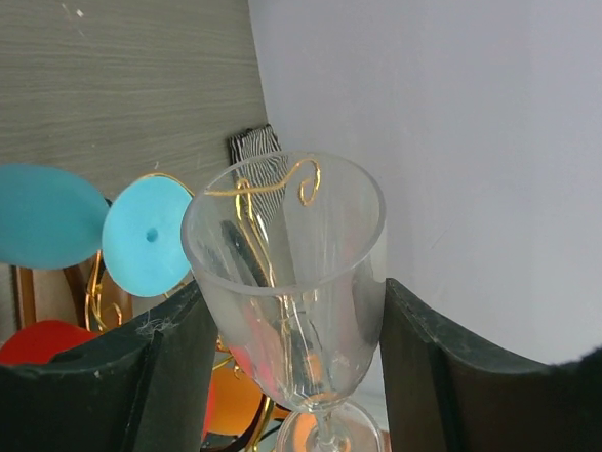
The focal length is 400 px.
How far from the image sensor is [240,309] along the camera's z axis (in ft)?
0.333

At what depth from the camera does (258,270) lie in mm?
155

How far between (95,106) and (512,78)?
0.657 metres

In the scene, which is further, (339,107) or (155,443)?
(339,107)

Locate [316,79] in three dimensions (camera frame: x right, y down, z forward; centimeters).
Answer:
(3.2, -30.8, 84.7)

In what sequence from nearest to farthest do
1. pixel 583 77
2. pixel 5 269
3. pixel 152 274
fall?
pixel 152 274, pixel 5 269, pixel 583 77

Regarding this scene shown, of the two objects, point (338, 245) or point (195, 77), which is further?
point (195, 77)

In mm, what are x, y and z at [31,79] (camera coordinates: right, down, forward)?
(-301, -164, 446)

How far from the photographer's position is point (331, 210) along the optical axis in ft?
0.467

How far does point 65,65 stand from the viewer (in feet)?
1.574

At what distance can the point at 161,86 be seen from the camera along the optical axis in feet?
2.003

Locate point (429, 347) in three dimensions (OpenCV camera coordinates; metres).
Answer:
(0.025, 0.024, 0.078)

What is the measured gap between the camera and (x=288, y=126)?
2.977ft

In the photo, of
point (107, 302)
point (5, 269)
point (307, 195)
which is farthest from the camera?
point (107, 302)

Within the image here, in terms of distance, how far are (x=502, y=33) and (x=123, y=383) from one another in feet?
2.610

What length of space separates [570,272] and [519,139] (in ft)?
0.858

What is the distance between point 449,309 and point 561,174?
342 millimetres

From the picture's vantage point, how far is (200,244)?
4.81 inches

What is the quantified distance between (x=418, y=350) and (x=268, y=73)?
867 mm

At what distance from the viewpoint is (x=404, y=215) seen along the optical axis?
843 millimetres

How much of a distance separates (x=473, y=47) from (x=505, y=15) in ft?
0.211

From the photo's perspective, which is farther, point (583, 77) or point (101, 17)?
point (583, 77)

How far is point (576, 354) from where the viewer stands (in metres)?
0.763
